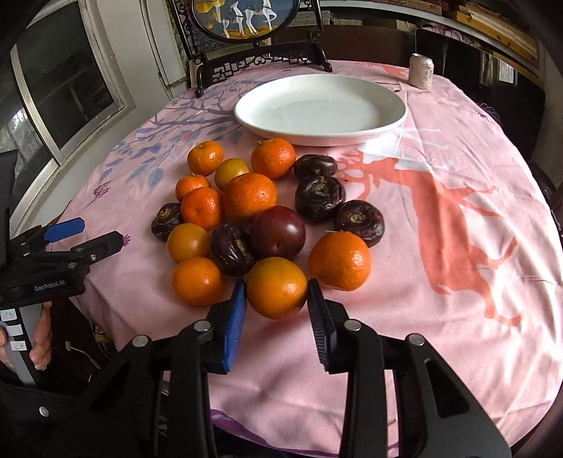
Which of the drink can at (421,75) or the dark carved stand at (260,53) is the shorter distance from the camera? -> It looks like the drink can is nearer.
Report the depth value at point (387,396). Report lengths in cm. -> That's 8.4 centimeters.
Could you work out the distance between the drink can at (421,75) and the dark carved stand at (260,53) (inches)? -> Somewhere around 17.4 inches.
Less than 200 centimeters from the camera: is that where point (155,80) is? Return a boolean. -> true
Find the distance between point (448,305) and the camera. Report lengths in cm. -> Around 11.1 centimeters.
